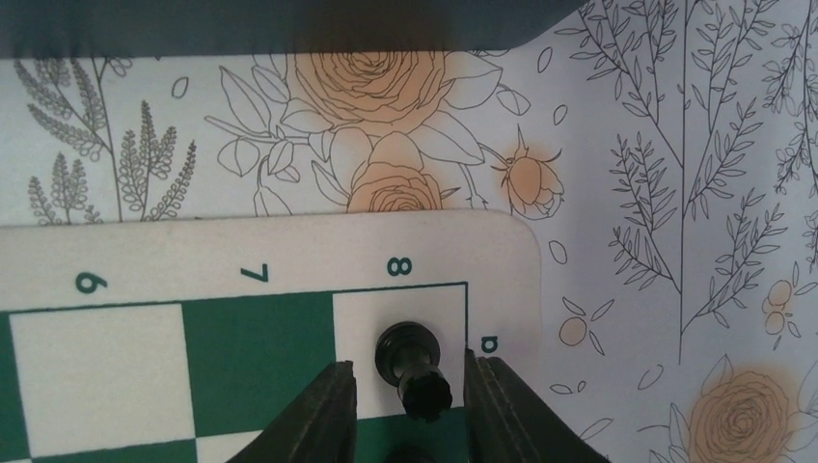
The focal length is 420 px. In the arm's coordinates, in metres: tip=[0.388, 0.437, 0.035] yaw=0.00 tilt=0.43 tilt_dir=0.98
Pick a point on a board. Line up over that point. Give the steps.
Board: at (177, 322)
Where the gripper would land: (419, 382)
Offset right in the image: about -0.057 m
Offset up in the image: about 0.013 m
Image right, in the arm's axes = (cos(yaw), sin(yaw)) = (cos(0.00), sin(0.00)) = (1.000, 0.000)
Image up, in the arm's axes = (-sin(yaw), cos(yaw)) = (0.000, 1.000)
Move = offset right * image right + offset up * image up = -0.057 * (1.000, 0.000) + 0.013 * (0.000, 1.000) = (-0.057, 0.013) m
Target = tip + move = (0.388, 0.437) + (-0.057, 0.013) = (0.331, 0.450) m
Distance to move = sqrt((-0.057)^2 + 0.013^2) = 0.058 m
Lined up already (within 0.02 m)? 0.058 >= 0.02, so no
